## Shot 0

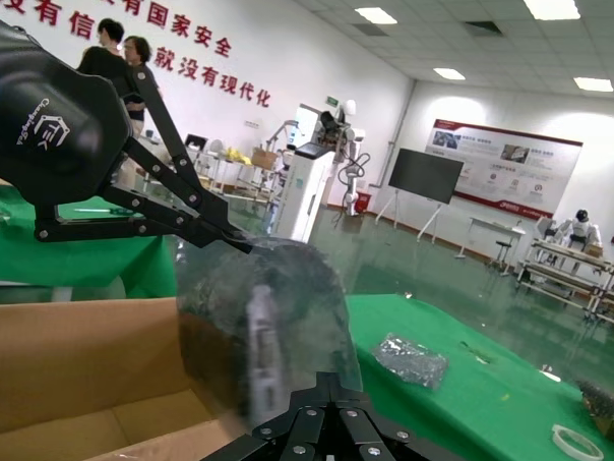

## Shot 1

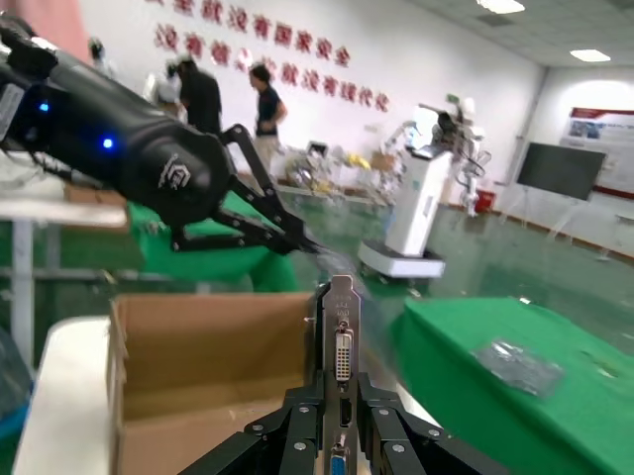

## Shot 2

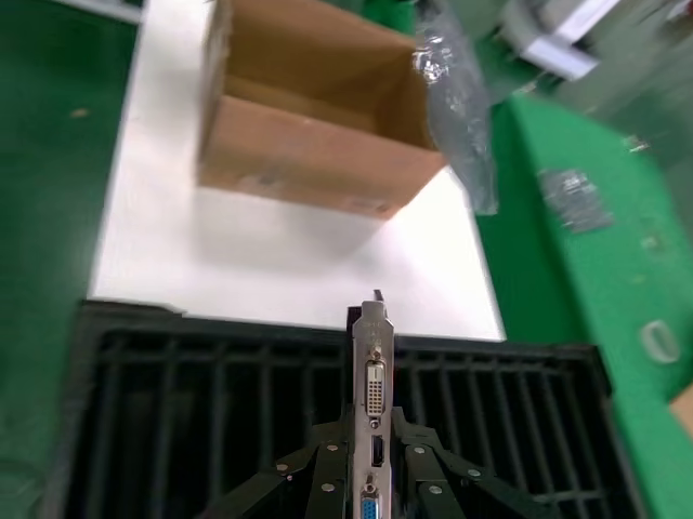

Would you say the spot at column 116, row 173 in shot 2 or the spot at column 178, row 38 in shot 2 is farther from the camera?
spot at column 178, row 38 in shot 2
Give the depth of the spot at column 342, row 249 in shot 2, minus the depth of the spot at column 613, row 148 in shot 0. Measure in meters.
-5.42
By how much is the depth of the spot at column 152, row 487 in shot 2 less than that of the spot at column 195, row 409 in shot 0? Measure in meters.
0.28
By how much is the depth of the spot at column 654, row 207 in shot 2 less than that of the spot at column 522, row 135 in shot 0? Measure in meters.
5.50
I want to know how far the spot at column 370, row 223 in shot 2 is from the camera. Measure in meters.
0.68
